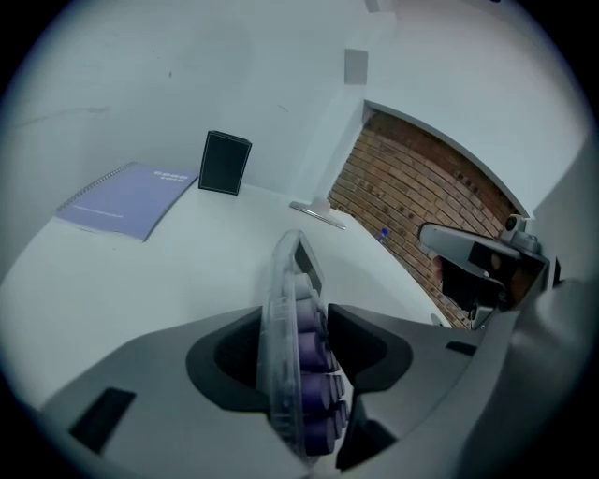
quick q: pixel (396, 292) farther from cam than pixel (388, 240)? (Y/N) N.
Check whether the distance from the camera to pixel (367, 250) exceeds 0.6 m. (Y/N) N.
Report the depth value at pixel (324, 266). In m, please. The camera's distance to pixel (324, 266) comes out to 0.242 m.
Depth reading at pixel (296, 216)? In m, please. Relative to the camera, pixel (296, 216) sits at a depth of 0.360 m.
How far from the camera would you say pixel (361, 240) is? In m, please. Pixel (361, 240) sits 0.435 m from the camera.
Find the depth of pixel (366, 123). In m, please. Seen from the camera, pixel (366, 123) lies at a depth of 0.845 m.
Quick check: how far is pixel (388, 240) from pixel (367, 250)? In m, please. From pixel (388, 240) to pixel (367, 250) it is 0.765 m.
